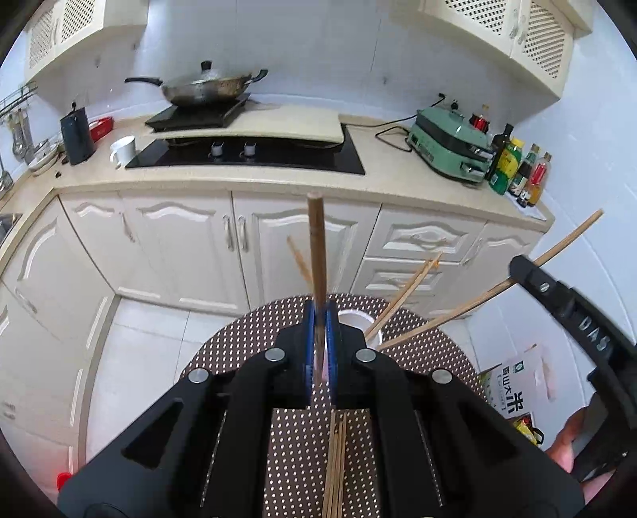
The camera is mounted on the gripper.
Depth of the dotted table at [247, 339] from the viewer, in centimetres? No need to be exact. 38cm.
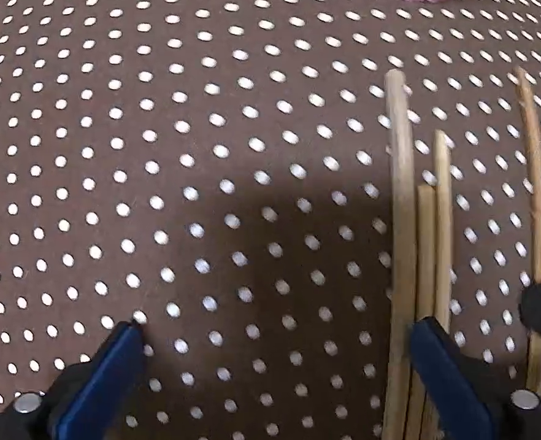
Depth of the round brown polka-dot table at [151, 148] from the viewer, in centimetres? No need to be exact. 12cm.
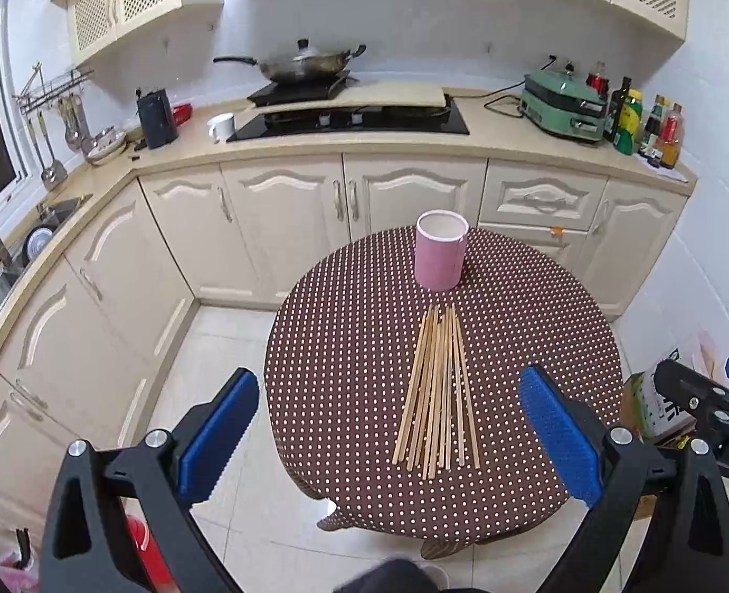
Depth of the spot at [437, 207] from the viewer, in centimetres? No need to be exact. 92cm.
